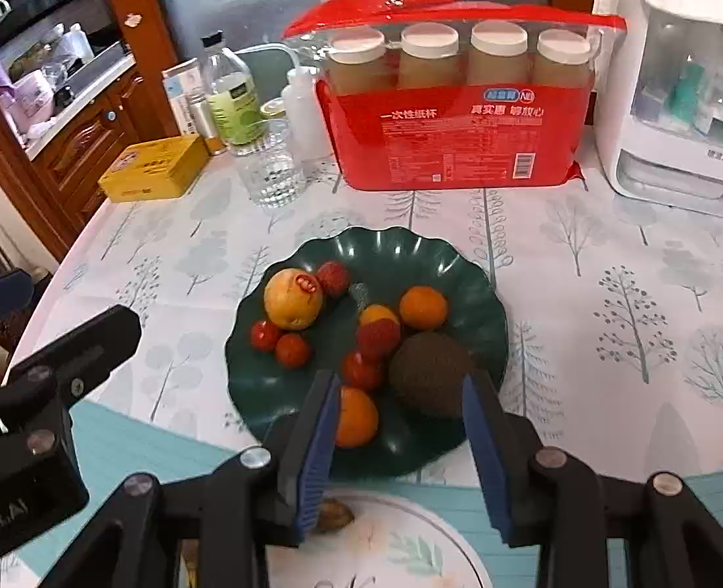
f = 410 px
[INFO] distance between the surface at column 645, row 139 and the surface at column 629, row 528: 0.411 metres.
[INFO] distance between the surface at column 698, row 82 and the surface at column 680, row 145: 0.085 metres.
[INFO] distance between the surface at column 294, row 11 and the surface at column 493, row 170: 0.390 metres.
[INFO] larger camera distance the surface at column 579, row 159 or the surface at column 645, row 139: The surface at column 579, row 159.
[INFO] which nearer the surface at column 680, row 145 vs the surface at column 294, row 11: The surface at column 680, row 145.
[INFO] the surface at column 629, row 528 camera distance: 0.060 metres.
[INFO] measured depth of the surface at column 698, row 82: 0.272 metres.
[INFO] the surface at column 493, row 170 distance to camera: 0.419 metres.
